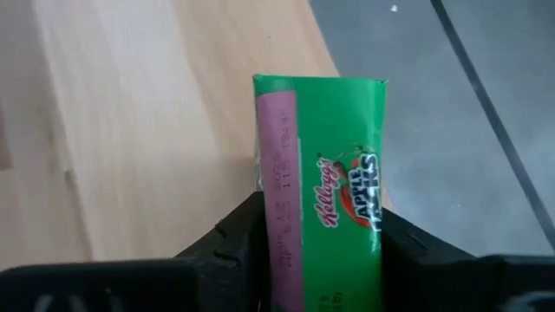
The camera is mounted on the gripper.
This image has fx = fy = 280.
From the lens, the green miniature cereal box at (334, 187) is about 69mm away.
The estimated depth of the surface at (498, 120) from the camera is 1449mm.
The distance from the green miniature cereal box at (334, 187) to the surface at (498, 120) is 1777mm.
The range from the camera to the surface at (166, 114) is 189mm.
